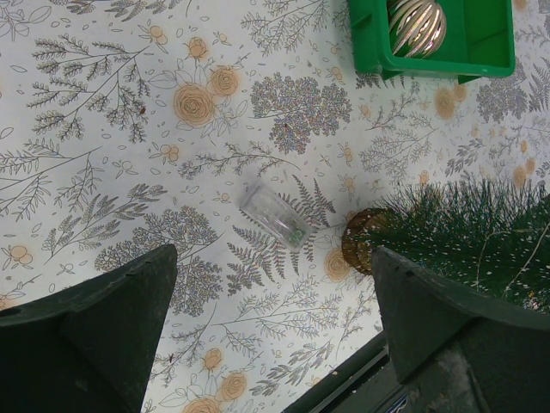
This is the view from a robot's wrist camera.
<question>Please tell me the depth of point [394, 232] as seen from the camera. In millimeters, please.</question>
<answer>305 mm</answer>
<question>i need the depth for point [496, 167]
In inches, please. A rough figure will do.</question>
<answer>21 in</answer>
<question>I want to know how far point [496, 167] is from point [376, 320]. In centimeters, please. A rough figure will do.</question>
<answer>33 cm</answer>
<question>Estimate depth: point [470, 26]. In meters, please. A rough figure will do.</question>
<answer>0.49 m</answer>
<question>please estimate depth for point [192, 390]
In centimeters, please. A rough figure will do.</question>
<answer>32 cm</answer>
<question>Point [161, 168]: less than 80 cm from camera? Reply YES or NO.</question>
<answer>YES</answer>
